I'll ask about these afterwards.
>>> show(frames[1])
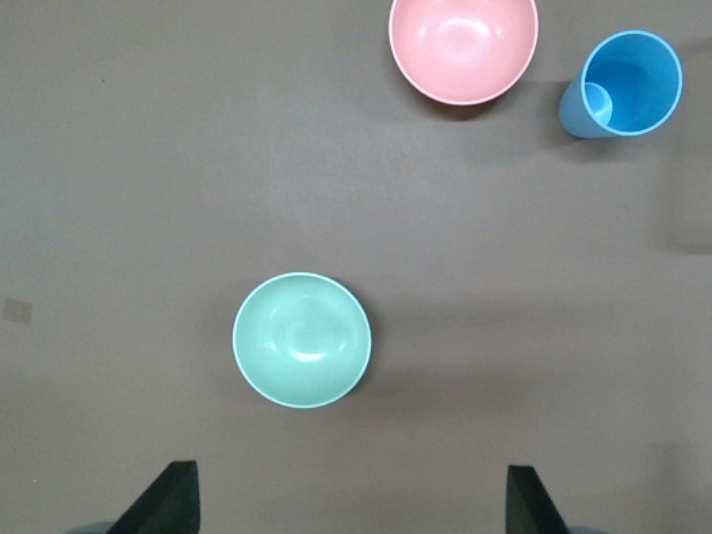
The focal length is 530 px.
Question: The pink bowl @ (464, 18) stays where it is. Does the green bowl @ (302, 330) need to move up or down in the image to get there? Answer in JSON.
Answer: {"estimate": "up"}

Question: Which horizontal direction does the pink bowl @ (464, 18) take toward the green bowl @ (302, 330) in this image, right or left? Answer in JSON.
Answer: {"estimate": "left"}

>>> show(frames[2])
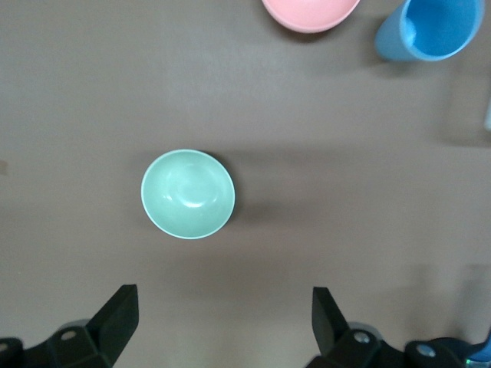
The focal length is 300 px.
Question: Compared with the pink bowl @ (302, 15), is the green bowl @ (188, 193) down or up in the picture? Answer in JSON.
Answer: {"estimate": "down"}

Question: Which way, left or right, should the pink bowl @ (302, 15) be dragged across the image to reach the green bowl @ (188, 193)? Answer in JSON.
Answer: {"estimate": "left"}

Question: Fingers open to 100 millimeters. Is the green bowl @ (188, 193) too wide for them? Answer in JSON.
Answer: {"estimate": true}

